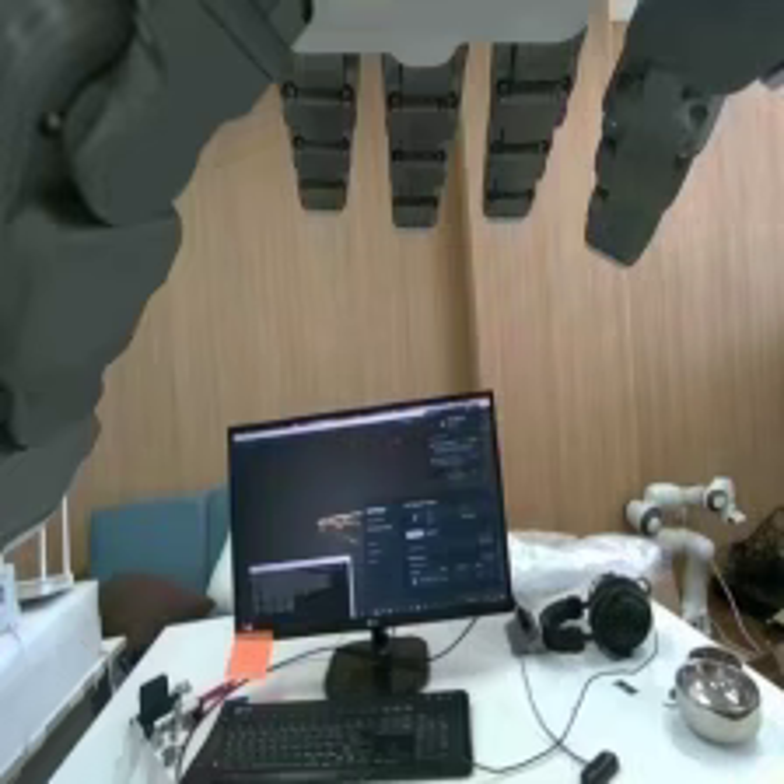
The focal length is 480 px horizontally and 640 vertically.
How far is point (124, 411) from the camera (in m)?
2.554
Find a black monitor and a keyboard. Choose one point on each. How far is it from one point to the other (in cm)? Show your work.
Black monitor: at (376, 519), depth ≈ 94.7 cm
Keyboard: at (421, 736), depth ≈ 75.2 cm
Difference in the image plane ≈ 23.4 cm
Depth difference = 94.7 - 75.2 = 19.5 cm
Straight-line distance = √(difference in the image plane² + depth difference²) = √(23.4² + 19.5²) = 30.5 cm
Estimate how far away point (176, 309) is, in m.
2.587
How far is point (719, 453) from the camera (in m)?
2.818
